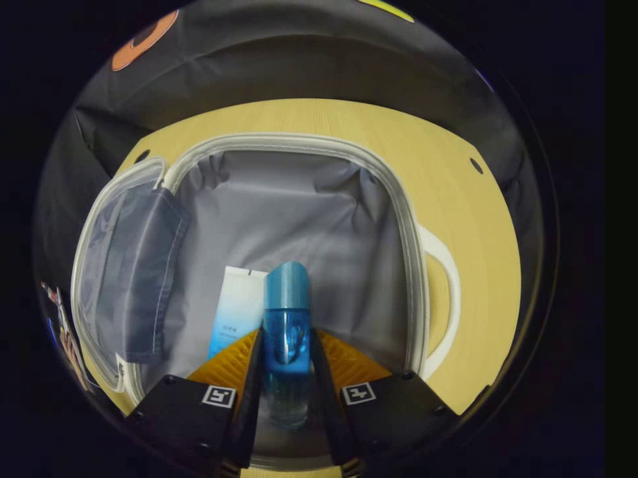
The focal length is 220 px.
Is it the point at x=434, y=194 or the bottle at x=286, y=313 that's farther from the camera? The point at x=434, y=194
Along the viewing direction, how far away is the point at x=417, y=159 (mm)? Approx. 347 millimetres
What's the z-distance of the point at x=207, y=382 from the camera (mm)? Approx. 70 millimetres
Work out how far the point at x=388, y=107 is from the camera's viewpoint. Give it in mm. Approx. 444 millimetres
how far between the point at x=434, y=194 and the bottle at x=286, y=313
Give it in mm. Approx. 306 millimetres
